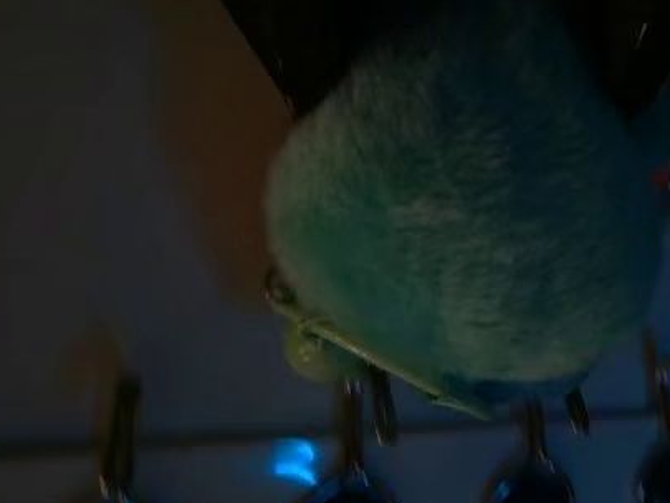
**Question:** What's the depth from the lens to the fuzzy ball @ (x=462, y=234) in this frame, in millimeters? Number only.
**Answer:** 77

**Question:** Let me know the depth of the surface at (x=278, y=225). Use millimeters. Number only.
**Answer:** 93

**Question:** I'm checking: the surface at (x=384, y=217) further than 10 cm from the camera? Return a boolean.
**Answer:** False

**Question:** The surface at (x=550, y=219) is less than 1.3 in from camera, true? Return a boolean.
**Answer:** False

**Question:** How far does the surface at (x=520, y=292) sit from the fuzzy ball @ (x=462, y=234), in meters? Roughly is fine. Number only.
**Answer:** 0.01

